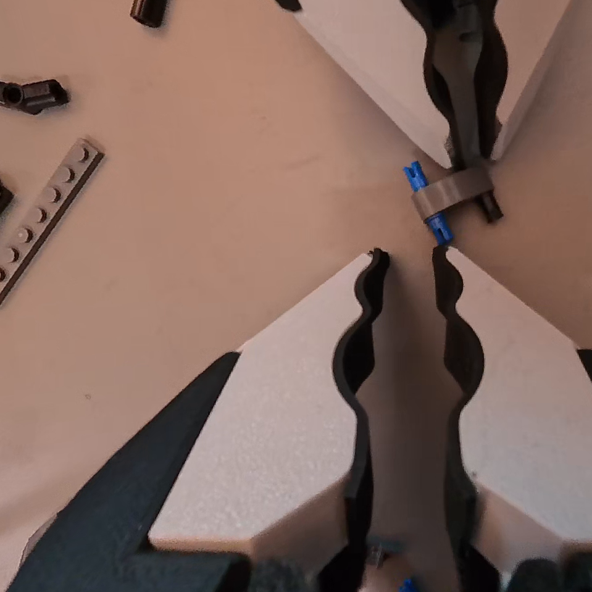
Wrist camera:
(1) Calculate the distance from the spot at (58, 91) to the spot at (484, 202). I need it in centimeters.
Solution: 13.8 centimeters.
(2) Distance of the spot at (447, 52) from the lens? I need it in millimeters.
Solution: 145 millimeters.
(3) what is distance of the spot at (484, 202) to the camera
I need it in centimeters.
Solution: 13.9 centimeters.
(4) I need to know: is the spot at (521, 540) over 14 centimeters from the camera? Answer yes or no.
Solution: No.
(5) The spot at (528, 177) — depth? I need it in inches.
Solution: 5.5 inches.
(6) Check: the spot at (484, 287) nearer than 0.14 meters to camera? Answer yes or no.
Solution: Yes.
